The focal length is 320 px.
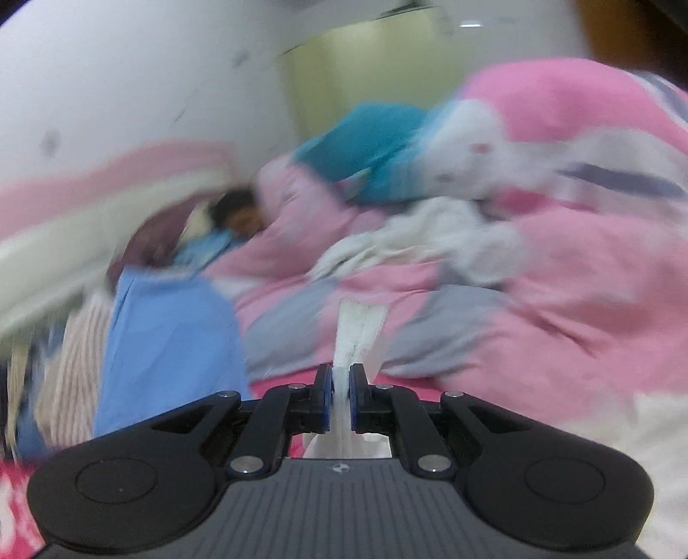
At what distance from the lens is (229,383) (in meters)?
0.405

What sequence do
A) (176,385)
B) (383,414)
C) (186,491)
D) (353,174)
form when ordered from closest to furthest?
(186,491)
(383,414)
(176,385)
(353,174)

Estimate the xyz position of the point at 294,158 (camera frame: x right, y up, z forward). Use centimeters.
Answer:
(-12.0, 34.4, 74.2)

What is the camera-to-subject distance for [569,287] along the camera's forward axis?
0.316 meters

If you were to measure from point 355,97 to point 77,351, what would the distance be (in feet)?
6.087

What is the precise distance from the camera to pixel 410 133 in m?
0.621

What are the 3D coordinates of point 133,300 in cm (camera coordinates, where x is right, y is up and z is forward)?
(-30.2, -0.6, 39.3)

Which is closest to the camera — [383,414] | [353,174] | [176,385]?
[383,414]

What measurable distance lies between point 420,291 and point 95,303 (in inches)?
20.39

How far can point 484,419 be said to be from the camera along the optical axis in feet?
0.247

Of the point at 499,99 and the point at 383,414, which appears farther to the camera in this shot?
the point at 499,99

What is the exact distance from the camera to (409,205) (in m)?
0.627

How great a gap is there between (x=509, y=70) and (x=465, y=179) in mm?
267

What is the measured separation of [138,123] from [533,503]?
1.453 m

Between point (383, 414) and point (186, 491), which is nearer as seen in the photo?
point (186, 491)

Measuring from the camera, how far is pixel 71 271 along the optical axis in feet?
2.302

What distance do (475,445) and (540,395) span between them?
0.287 m

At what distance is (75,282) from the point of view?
713 millimetres

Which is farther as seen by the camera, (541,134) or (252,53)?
(252,53)

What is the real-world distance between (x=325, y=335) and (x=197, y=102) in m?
1.395

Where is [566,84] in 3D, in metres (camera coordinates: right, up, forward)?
(0.384, 0.364, 0.361)

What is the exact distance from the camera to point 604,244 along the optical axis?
0.291 metres

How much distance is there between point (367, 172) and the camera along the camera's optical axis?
2.173 feet
